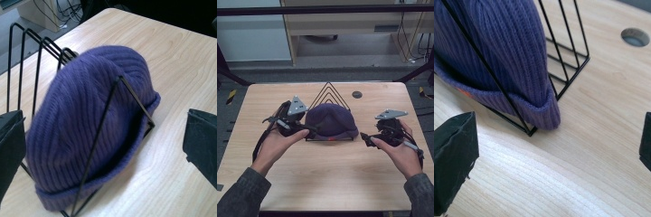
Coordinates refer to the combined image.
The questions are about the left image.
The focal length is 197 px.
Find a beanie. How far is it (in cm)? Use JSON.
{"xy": [90, 122], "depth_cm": 17.7}
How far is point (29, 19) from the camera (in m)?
1.808
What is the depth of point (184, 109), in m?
0.334
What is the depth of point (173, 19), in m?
1.249
